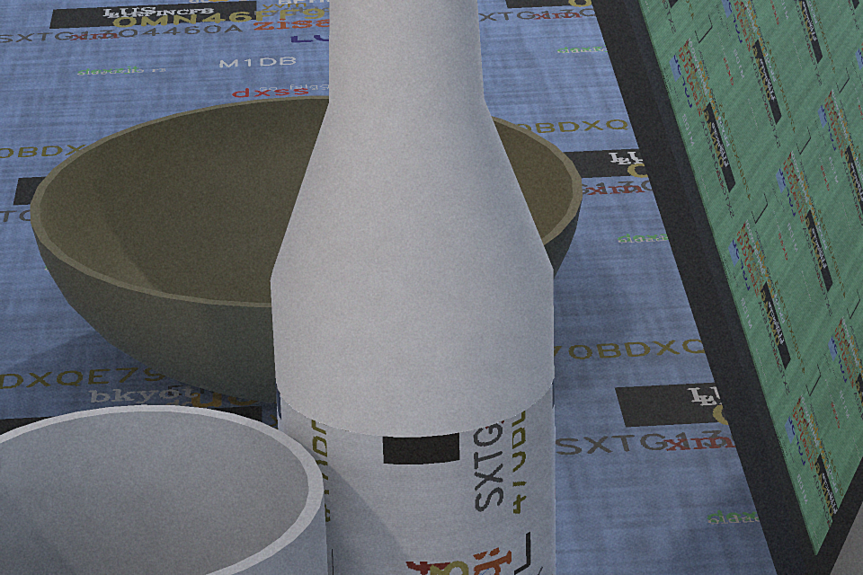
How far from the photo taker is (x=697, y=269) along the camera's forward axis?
0.656 meters

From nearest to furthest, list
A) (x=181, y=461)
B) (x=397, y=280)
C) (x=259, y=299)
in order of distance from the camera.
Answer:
1. (x=397, y=280)
2. (x=181, y=461)
3. (x=259, y=299)

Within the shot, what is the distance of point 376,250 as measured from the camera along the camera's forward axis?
0.539 meters

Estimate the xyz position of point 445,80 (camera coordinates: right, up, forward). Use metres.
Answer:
(0.003, 0.041, 0.534)

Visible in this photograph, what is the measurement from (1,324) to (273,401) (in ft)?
0.395

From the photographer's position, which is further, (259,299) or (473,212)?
(259,299)

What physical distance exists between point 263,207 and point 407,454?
0.363m

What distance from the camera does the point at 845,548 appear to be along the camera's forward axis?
706 mm

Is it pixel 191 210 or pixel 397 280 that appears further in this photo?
pixel 191 210

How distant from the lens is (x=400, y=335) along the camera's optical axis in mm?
539

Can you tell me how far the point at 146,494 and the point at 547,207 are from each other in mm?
300

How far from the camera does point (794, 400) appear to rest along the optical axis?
0.692m

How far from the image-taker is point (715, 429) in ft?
2.612

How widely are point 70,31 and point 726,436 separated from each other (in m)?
0.454

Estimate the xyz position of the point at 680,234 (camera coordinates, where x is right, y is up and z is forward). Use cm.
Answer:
(6.1, 1.3, 65.3)

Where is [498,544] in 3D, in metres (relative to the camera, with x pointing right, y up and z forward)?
(0.014, -0.054, 0.565)

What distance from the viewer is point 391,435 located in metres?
0.549

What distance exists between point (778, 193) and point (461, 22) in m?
0.197

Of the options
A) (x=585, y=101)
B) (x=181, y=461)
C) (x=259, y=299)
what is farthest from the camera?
(x=585, y=101)

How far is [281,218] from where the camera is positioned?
90.4 cm

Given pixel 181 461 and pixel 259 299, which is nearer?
pixel 181 461

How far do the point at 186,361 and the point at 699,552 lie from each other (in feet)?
0.527

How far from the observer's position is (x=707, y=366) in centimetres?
83.5
